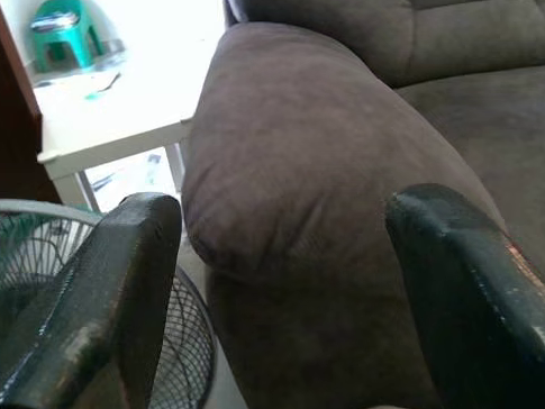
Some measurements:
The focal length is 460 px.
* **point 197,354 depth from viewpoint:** 440 mm
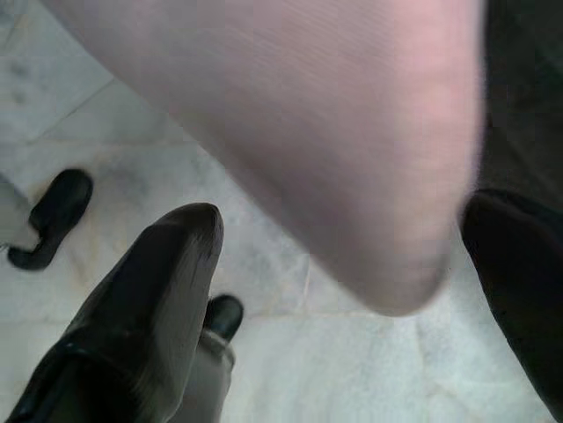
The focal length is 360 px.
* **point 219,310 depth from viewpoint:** 585 mm
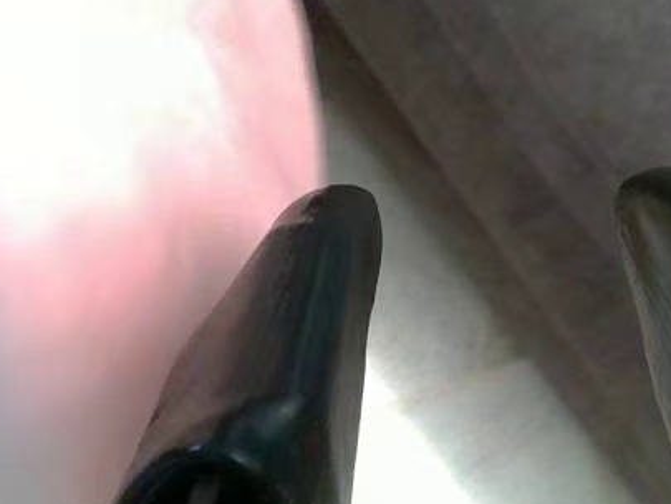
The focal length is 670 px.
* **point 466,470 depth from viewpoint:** 738 mm
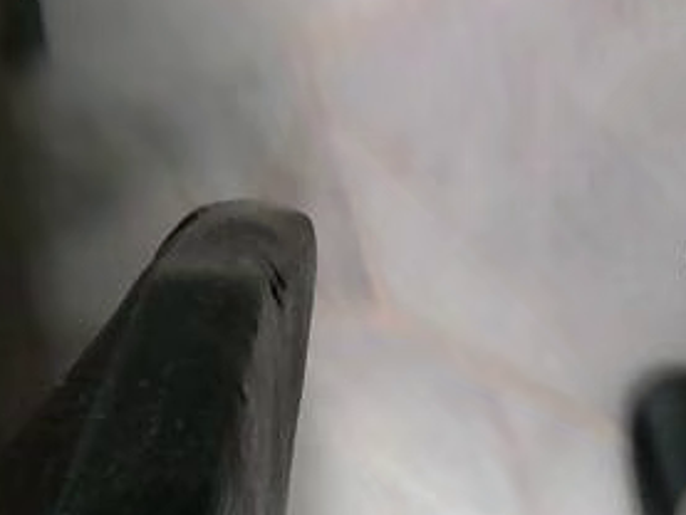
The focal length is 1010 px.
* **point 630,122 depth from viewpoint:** 626 mm
